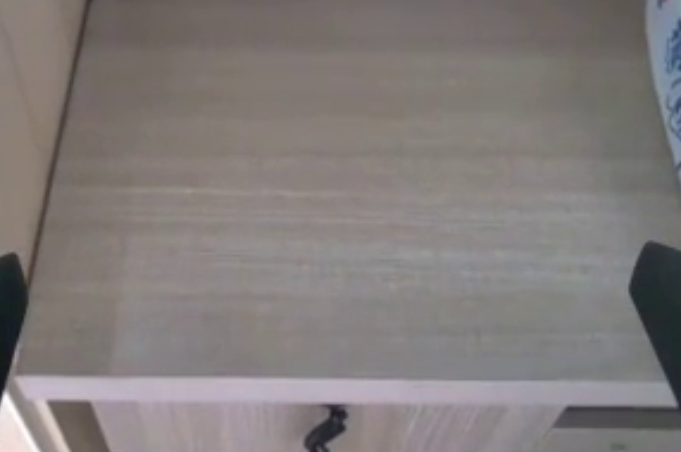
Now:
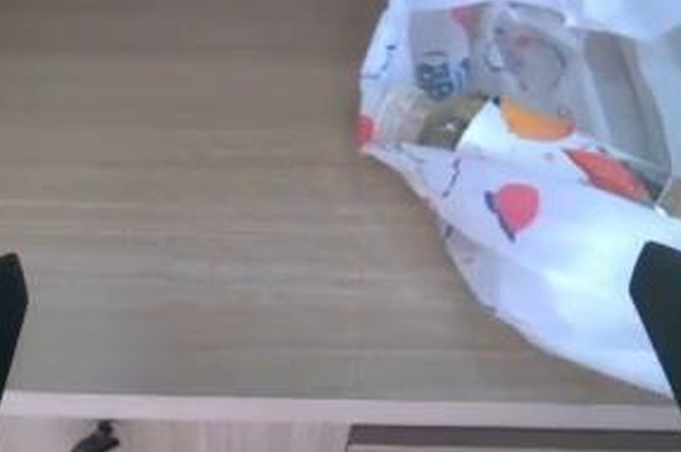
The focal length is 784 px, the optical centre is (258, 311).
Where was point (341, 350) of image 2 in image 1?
[579, 334]
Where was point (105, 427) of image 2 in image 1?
[339, 412]
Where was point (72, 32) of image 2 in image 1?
[248, 24]
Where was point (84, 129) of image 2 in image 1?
[281, 120]
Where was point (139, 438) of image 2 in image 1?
[353, 425]
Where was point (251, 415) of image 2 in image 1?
[496, 398]
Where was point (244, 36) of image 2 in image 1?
[418, 28]
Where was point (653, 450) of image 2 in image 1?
out of view
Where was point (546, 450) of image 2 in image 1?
out of view
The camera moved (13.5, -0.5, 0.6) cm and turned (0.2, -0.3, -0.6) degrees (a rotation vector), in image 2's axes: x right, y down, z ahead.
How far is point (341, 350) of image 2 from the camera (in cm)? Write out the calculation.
Match in image 1: (579, 334)
Lens distortion: small
Corrected for the turn = (579, 334) rotated by (-0.2, 0.3, 0.6) degrees = (584, 340)
Parallax in x = 584 − 341 = 243 px
Pixels from centre = 584 − 258 = 326 px
Depth = (focal length × move right − pixels from centre × move ahead) / parallax = (784 × 13.5 − 326 × 0.6) / 243 = (10584 − 195.6) / 243 = 10388.4 / 243 = 42.8 cm
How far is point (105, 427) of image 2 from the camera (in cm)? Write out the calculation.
Match in image 1: (339, 412)
Lens distortion: small
Corrected for the turn = (339, 412) rotated by (-0.2, 0.3, 0.6) degrees = (342, 416)
Parallax in x = 342 − 105 = 237 px
Pixels from centre = 342 − 258 = 84 px
Depth = (focal length × move right − pixels from centre × move ahead) / parallax = (784 × 13.5 − 84 × 0.6) / 237 = (10584 − 50.4) / 237 = 10533.6 / 237 = 44.4 cm
